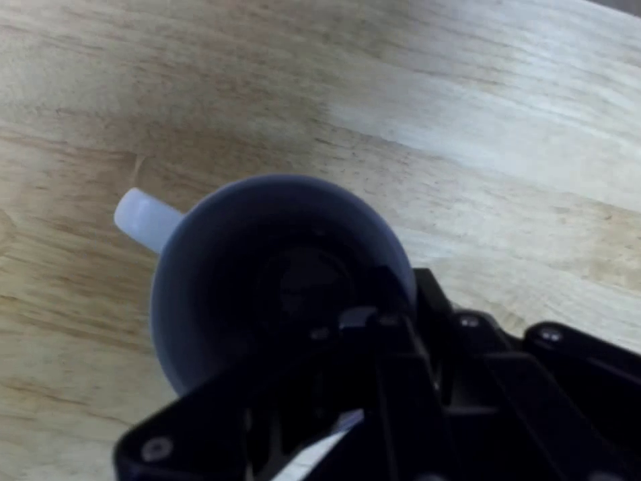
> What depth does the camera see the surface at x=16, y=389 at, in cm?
I'd estimate 26.9 cm.
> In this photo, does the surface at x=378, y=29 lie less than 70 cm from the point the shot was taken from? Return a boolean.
True
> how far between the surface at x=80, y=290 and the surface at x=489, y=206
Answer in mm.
About 254 mm.
